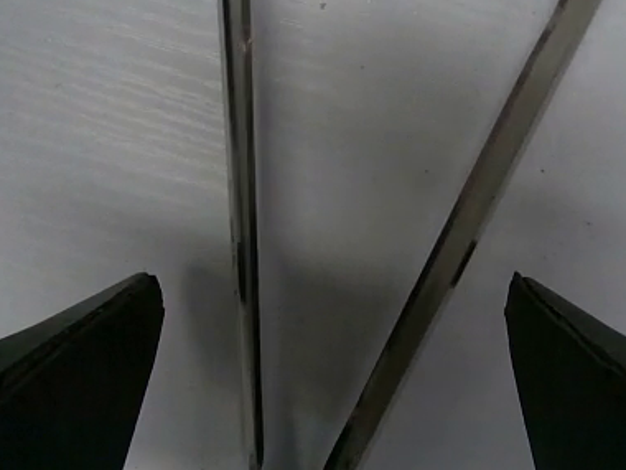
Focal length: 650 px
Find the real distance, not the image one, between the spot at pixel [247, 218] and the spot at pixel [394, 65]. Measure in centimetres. 5.0 centimetres
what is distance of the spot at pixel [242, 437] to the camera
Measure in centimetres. It's roughly 18.1 centimetres from the lens.
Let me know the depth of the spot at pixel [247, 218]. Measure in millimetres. About 159 millimetres.
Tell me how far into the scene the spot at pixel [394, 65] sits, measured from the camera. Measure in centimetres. It's roughly 14.3 centimetres from the lens.
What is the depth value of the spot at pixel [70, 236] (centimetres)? Approximately 16.4 centimetres.
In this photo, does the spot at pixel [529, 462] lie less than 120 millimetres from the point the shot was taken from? Nope.
